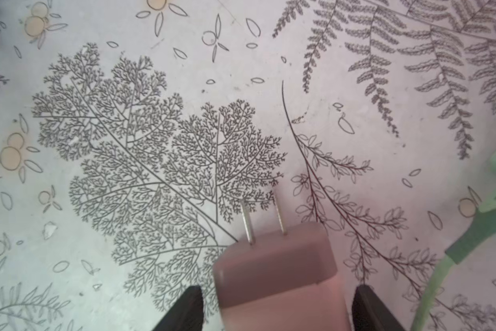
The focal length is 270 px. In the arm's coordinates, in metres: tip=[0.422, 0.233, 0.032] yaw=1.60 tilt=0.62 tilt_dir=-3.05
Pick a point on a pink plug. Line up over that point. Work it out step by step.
Pink plug: at (283, 307)
Spot straight below the gripper: (274, 302)
Error right in the picture ≈ 0.003 m
Error up in the picture ≈ 0.003 m
Picture right, in the arm's axes = (cos(yaw), sin(yaw)) = (cos(1.60), sin(1.60)) = (-0.029, 1.000)
Picture up, in the arm's axes = (-sin(yaw), cos(yaw)) = (-1.000, -0.029)
Move = error right × picture right + error up × picture up = 0.003 × (-0.029, 1.000) + 0.003 × (-1.000, -0.029) = (-0.003, 0.003) m
Target = tip + move = (0.422, 0.233) + (-0.003, 0.003) = (0.419, 0.236) m
Length of the move = √((-0.003)² + 0.003²) = 0.004 m
Lined up to begin with (within 0.02 m)? 0.004 < 0.02, so yes
